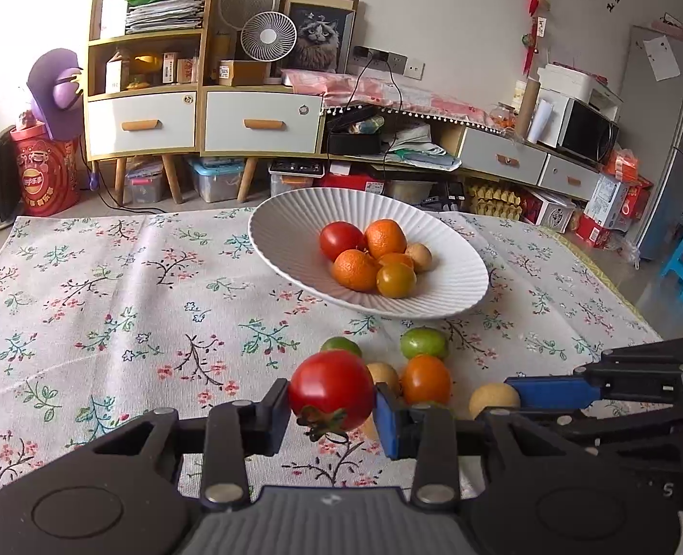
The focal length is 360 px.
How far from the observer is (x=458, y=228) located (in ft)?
1.49

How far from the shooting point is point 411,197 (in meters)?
1.37

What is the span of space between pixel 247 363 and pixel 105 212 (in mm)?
1105

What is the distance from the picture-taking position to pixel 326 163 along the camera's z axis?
1.21 m

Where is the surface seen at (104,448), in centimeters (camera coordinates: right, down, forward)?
(-5.7, 4.0, 6.6)

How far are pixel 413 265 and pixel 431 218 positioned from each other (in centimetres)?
9.4

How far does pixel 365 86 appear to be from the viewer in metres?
1.08

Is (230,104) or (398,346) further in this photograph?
(230,104)

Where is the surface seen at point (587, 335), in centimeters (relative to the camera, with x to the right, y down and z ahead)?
(25.1, 5.4, 29.9)

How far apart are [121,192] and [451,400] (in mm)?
1225

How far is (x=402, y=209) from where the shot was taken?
15.16 inches

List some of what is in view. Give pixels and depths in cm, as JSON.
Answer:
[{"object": "worktop", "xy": [101, 314], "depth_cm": 22.8}]

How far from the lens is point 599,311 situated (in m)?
0.35

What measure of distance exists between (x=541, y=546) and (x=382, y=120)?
1194mm

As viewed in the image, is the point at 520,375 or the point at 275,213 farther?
the point at 275,213

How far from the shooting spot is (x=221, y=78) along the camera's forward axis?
93.5 centimetres

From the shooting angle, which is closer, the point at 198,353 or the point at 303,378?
the point at 303,378

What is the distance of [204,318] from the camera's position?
24.7cm
